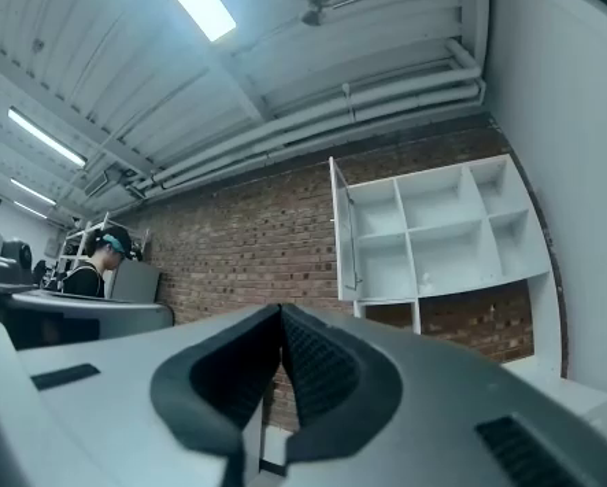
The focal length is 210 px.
Could you estimate how far point [193, 131] is from the camera? Answer in a sentence.
=> The distance from the camera to point [193, 131] is 1.77 metres.
How much farther from the camera is point [439, 117] than point [352, 39]? Answer in a sentence.
=> Point [439, 117] is farther from the camera than point [352, 39] by 0.29 metres.
How far into the scene is point [261, 69], counting from the camera? Answer in a sentence.
=> In this image, the depth of point [261, 69] is roughly 1.21 metres.
Tell me the distance from the camera to point [248, 73]. Answer in a sentence.
=> From where the picture was taken, point [248, 73] is about 1.23 metres away.
What's the depth of point [413, 162] in this frame? Answer in a sentence.
=> From where the picture was taken, point [413, 162] is about 1.33 metres away.
What distance separates point [130, 44] from the camera? Answer in a sentence.
=> Measured from the camera, point [130, 44] is 0.78 metres away.
I want to know how far point [352, 39] is from point [413, 162]. Answer in a sentence.
=> Taking depth into account, point [352, 39] and point [413, 162] are 0.97 metres apart.
